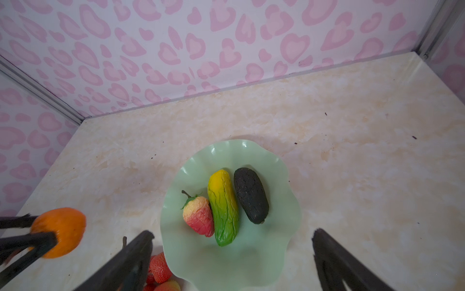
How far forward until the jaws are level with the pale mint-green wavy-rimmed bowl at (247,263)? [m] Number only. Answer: 0.077
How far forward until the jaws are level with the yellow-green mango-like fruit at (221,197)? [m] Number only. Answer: 0.150
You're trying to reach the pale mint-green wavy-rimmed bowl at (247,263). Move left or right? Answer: right
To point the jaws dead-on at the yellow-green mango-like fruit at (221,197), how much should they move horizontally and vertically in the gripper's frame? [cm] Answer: 1.3 left, then 11.2 down
